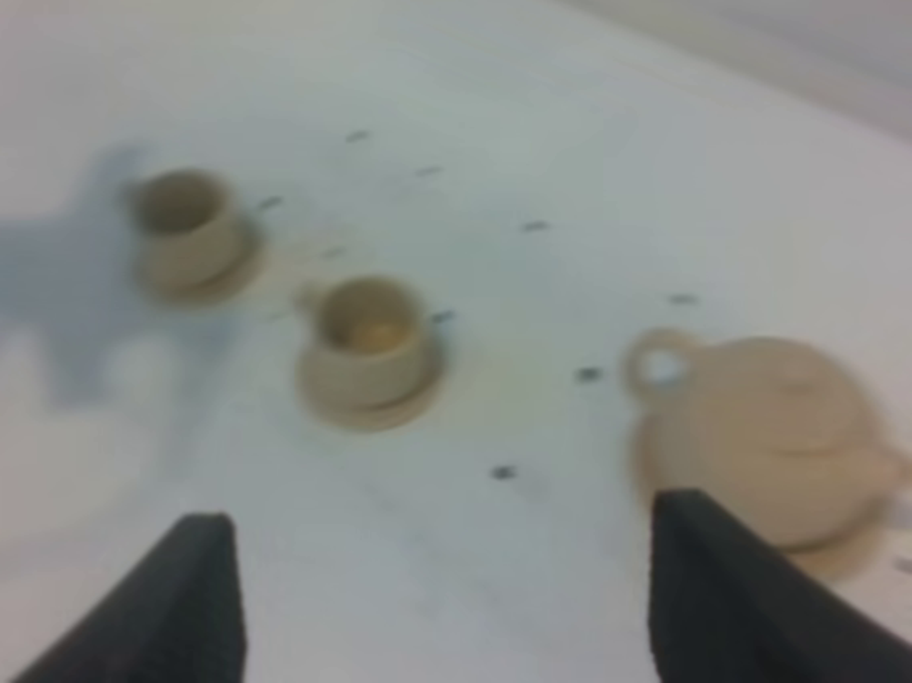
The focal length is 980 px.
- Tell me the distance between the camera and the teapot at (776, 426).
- 0.373 m.
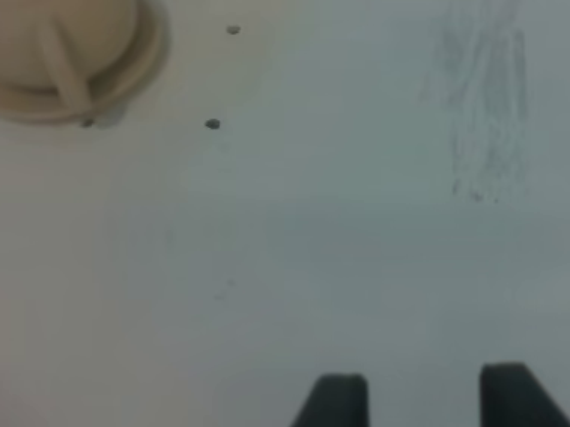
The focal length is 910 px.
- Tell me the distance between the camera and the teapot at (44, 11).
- 0.446 m.
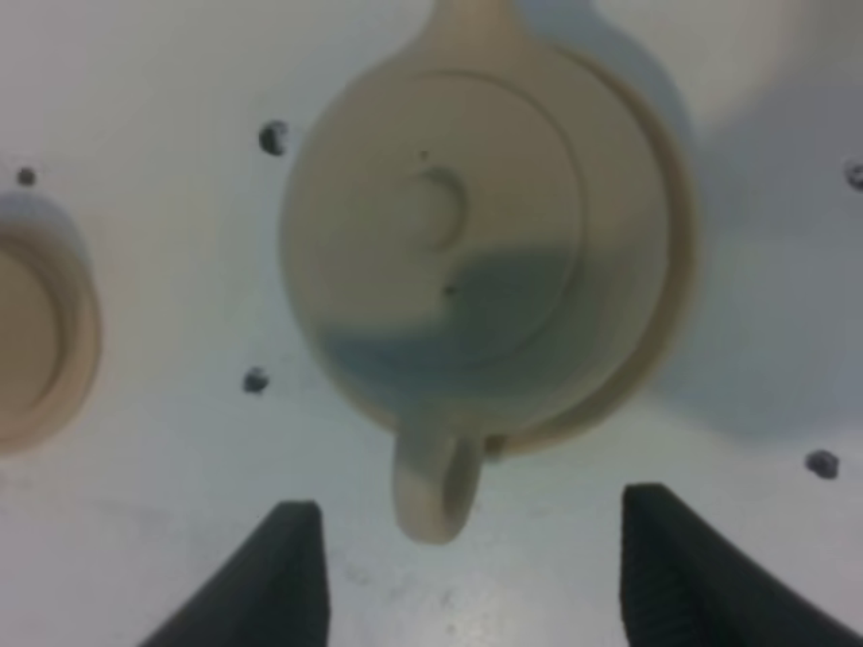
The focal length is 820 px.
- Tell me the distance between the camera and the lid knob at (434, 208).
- 0.158 m.
